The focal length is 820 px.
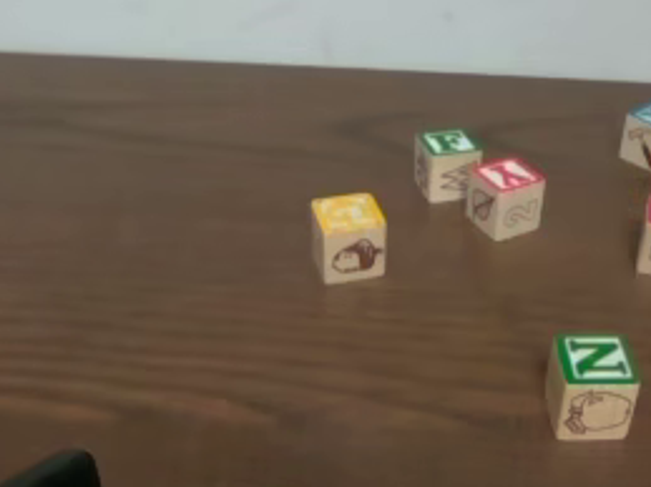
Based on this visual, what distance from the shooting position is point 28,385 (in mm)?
352

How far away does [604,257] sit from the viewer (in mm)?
405

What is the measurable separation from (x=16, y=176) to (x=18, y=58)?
0.588ft

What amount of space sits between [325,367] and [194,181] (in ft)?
0.563

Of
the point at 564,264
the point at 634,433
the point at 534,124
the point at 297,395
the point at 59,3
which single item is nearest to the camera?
the point at 634,433

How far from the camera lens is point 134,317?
15.07 inches

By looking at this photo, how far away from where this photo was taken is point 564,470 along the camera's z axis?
0.298 metres

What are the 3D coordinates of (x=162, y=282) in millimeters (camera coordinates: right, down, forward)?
(-74, 18, 405)

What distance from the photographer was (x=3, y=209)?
462 millimetres

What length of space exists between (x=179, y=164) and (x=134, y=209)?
0.164 feet

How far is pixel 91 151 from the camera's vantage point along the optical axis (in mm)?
510

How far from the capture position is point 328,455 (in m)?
0.312

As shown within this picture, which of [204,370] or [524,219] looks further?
[524,219]

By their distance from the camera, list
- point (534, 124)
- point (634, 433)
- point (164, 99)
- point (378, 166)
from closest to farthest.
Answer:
point (634, 433), point (378, 166), point (534, 124), point (164, 99)

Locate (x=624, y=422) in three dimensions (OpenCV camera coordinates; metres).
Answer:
(0.114, 0.069, 0.301)

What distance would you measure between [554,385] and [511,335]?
53mm

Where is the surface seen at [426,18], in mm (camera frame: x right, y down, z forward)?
(74, -164, 586)

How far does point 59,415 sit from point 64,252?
11.2cm

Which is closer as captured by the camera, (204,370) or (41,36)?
(204,370)

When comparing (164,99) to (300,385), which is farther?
(164,99)

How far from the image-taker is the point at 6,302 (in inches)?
15.56

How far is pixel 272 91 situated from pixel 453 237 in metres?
0.211

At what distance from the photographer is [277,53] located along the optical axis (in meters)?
0.615
